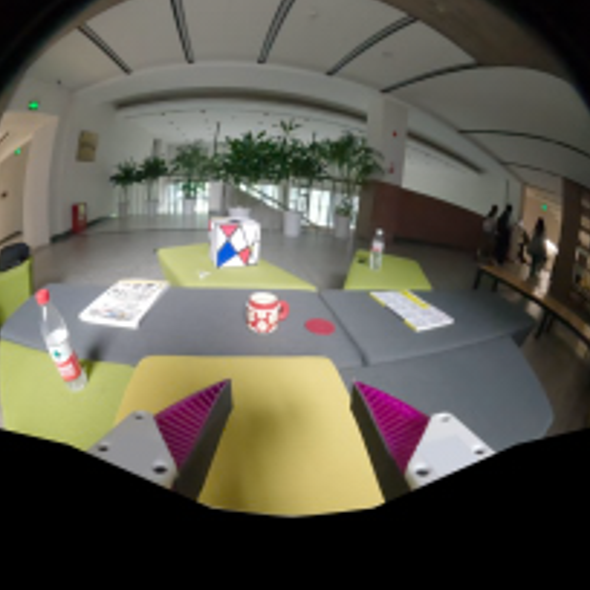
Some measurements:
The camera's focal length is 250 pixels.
distance camera the small red-and-white cup located at (264, 313)
A rough figure will do.
Answer: 67 cm
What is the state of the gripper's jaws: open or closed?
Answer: The gripper's jaws are open.
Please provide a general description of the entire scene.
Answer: The photo shows a spacious indoor hall with grey, green and yellow surfaces in the foreground, on which a patterned mug, bottles, printed papers and a colourful box are placed. Tall leafy plants stand in the background, and a few people are visible on the right. A gripper with two magenta-lined jaws extends into the view from below.
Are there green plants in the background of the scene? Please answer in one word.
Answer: Yes
For my depth test, please say which of the surface at (203, 169) and the surface at (244, 146) is the farther object.
Answer: The surface at (203, 169)
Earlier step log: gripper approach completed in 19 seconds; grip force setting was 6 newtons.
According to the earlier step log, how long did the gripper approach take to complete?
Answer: 19 seconds
Depth check: is the surface at (270, 79) in front of the surface at (281, 273) from the camera's point of view?
Answer: No
What's the camera depth reading for the surface at (383, 189)? A rough figure will do.
Answer: 424 cm
